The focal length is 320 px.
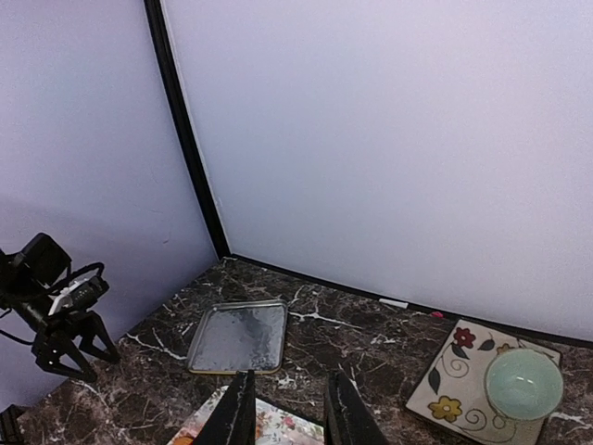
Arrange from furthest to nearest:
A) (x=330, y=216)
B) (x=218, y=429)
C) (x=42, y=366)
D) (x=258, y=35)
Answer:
(x=330, y=216), (x=258, y=35), (x=42, y=366), (x=218, y=429)

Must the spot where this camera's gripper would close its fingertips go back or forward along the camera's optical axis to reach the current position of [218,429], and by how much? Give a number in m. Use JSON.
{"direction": "back", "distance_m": 0.029}

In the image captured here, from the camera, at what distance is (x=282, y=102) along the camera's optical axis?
1.862 ft

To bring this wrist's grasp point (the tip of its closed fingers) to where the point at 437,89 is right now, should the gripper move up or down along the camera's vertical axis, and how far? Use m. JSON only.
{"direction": "up", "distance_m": 0.243}

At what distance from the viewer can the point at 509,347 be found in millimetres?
407

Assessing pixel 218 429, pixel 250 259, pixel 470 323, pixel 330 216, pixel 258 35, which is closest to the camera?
pixel 218 429

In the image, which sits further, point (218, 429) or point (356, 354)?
point (356, 354)

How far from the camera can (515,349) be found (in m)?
0.346

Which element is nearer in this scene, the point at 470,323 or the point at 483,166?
the point at 483,166

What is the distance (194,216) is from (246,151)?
26.4 cm

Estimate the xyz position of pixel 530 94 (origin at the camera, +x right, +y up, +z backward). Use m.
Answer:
(0.322, 0.171, -0.311)

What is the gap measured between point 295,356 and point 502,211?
16.61 inches

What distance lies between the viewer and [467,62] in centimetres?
34.6

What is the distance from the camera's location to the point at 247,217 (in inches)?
31.18

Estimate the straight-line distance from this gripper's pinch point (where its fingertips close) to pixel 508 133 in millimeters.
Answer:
441

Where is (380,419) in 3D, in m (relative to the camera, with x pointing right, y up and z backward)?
(0.133, -0.283, -0.385)

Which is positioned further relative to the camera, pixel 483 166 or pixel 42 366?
pixel 483 166

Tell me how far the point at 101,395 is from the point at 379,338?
0.546m

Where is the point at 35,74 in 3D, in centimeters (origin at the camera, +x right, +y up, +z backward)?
(-50.5, 29.7, -44.7)

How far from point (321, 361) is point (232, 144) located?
1.625 feet

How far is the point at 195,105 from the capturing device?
0.716 metres

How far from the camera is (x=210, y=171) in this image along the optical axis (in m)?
0.798

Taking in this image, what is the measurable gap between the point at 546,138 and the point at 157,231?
81.7cm

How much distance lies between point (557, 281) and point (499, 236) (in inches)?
5.38

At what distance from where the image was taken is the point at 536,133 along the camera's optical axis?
330 millimetres

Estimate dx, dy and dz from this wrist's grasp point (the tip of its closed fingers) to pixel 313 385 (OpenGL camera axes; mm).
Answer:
(41, -208, -371)

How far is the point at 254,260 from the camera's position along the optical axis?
85.8cm
